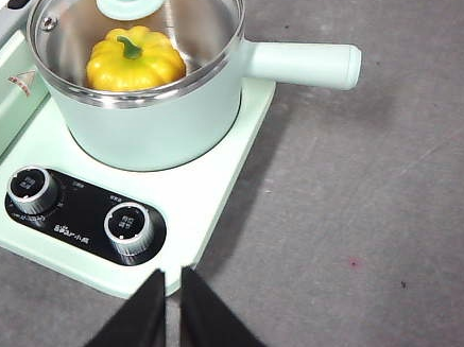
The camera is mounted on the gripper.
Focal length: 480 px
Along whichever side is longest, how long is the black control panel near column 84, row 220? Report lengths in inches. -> Estimated 4.9 in.
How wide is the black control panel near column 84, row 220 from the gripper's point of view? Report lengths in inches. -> About 1.9 in.
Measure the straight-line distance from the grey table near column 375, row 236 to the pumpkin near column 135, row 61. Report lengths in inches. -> I get 9.4 in.
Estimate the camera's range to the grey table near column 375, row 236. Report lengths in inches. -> The depth is 15.2 in.
